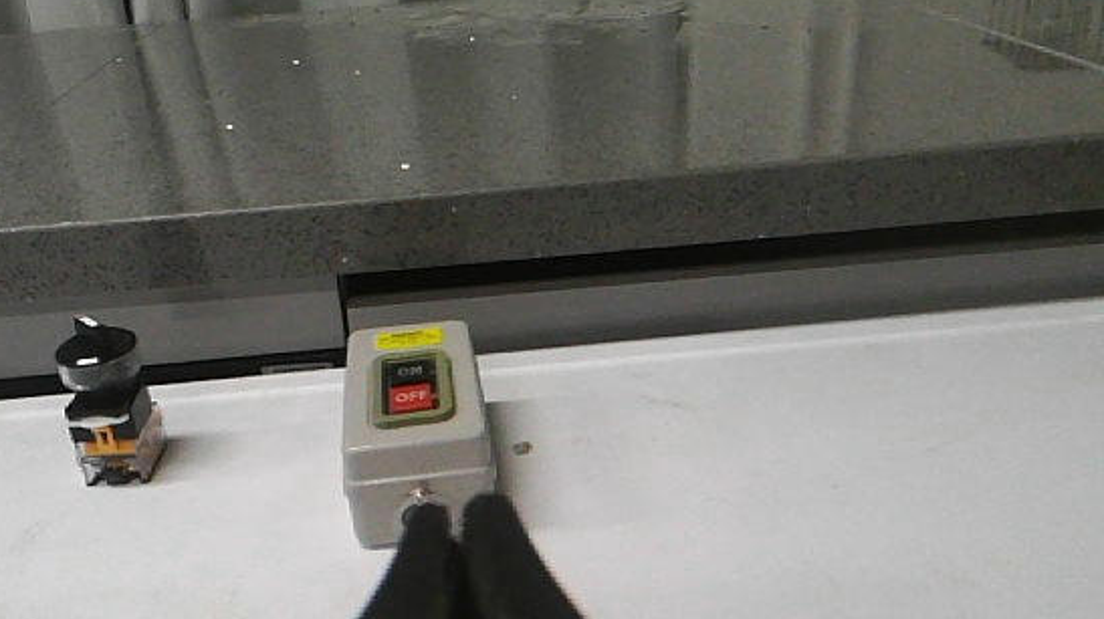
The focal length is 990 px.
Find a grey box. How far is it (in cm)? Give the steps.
Position in the image: (414, 426)
Opposite edges: (344, 442), (488, 425)
Apparent span = sqrt((488 - 344)^2 + (442 - 425)^2) = 145 px
Physical span: about 5.7 cm
Distance from the camera = focal length * physical span / apparent span = 990 * 5.7 / 145 = 38.9 cm
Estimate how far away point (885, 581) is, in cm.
36.6
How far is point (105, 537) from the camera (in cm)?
42.1
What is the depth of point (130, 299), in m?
0.516
